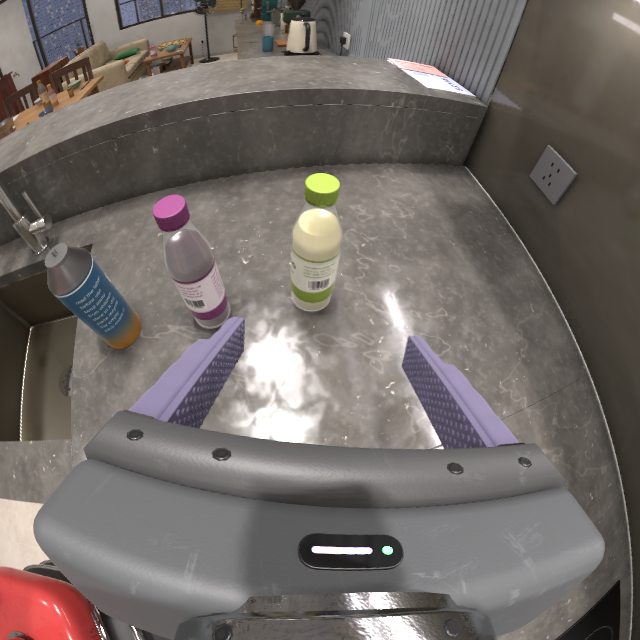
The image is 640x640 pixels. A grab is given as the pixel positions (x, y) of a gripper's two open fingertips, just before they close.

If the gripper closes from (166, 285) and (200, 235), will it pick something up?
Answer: No

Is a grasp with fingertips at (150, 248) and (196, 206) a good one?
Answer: Yes

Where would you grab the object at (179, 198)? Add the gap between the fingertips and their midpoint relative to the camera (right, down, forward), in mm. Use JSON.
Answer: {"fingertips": [[152, 239], [201, 217]], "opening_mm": 56, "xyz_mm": [-144, -93, 282]}

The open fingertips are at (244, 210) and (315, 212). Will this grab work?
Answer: No

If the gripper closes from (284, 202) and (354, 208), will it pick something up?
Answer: Yes

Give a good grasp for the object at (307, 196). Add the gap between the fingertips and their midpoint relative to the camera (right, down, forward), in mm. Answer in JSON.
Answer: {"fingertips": [[294, 203], [346, 208]], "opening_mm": 54, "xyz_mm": [0, -119, 308]}

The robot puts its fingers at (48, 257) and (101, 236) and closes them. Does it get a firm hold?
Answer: No

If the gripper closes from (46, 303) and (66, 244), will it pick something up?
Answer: Yes

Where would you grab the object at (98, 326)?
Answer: [[44, 268], [99, 255]]

